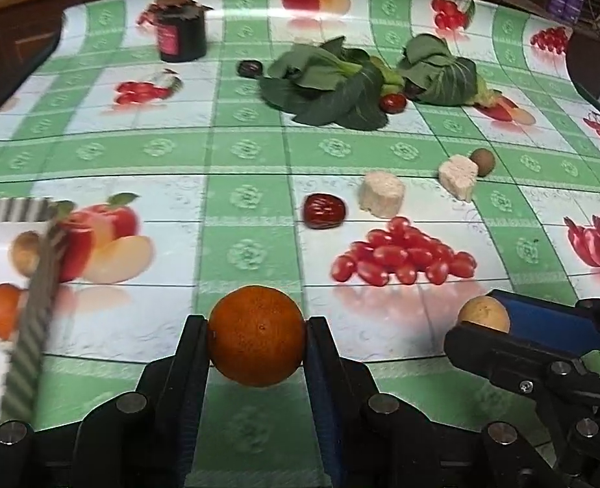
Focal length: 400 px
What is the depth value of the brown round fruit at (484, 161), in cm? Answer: 29.1
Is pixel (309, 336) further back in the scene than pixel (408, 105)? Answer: no
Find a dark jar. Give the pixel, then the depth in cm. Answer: (183, 28), 36.8 cm
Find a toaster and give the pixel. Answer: no toaster in this image
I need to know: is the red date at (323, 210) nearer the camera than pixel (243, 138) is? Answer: yes
